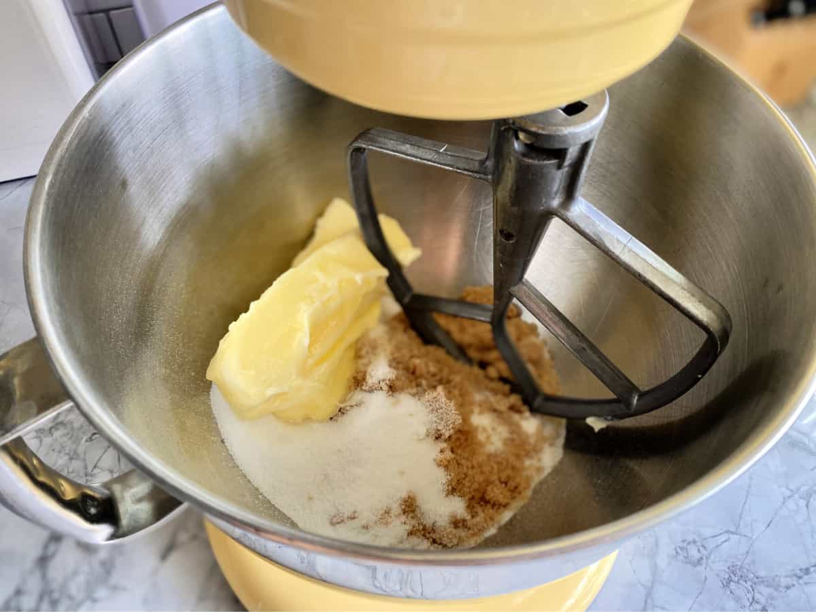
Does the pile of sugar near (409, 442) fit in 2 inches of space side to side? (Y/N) N
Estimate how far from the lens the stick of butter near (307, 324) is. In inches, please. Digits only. 12.8
